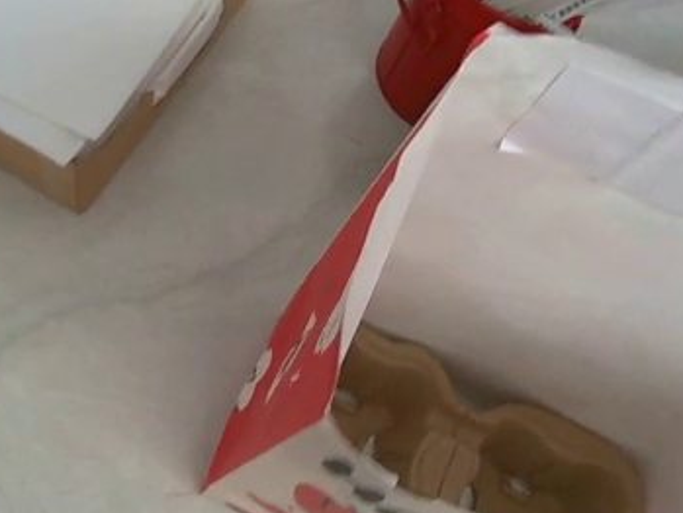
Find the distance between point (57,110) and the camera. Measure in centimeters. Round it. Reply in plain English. The distance between the lens and point (57,110) is 37 cm.
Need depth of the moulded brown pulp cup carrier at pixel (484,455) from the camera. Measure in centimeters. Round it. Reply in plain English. The range from the camera to the moulded brown pulp cup carrier at pixel (484,455) is 41 cm.
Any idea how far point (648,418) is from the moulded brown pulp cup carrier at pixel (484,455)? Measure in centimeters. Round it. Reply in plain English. Measured in 3D, the distance from point (648,418) to the moulded brown pulp cup carrier at pixel (484,455) is 8 cm.
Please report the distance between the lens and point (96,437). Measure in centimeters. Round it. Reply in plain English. The depth of point (96,437) is 38 cm.
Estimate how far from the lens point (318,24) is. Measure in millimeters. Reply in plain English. Measured from the camera, point (318,24) is 515 mm away.
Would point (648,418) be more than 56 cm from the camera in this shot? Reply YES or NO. NO
